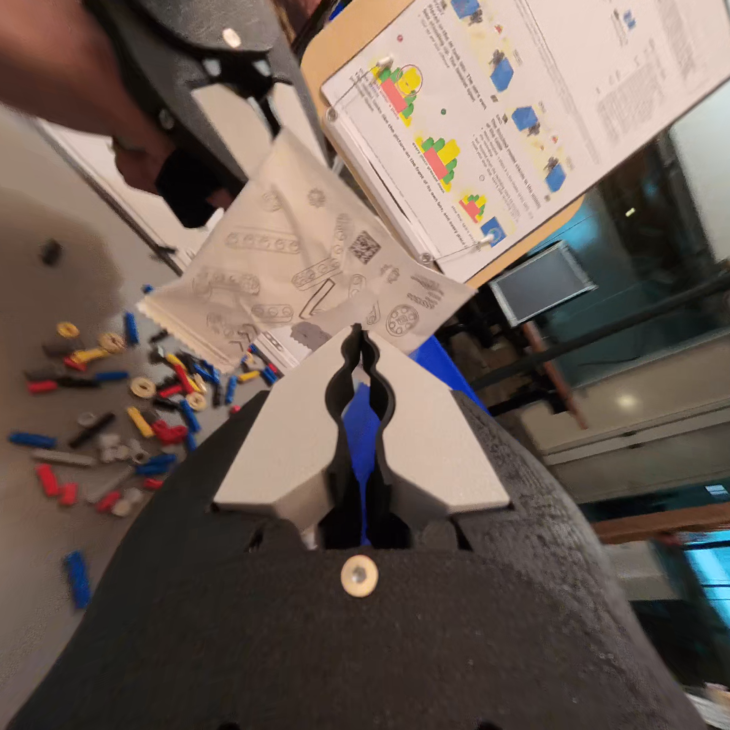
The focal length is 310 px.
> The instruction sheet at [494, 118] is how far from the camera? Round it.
The depth is 0.37 m.
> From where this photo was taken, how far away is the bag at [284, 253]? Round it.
It's about 0.13 m away.
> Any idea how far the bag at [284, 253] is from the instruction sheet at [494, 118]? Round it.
The distance is about 0.39 m.
